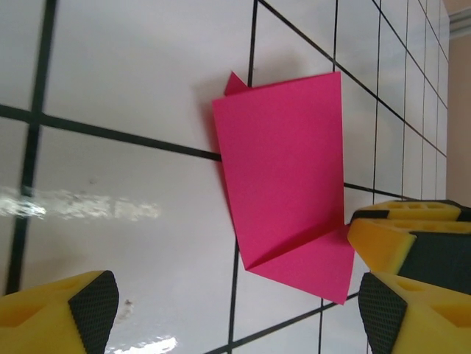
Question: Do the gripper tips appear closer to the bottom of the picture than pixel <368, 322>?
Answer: no

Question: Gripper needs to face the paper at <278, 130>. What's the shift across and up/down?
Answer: 0.023 meters to the right, 0.024 meters up

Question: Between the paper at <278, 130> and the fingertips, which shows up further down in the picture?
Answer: the fingertips

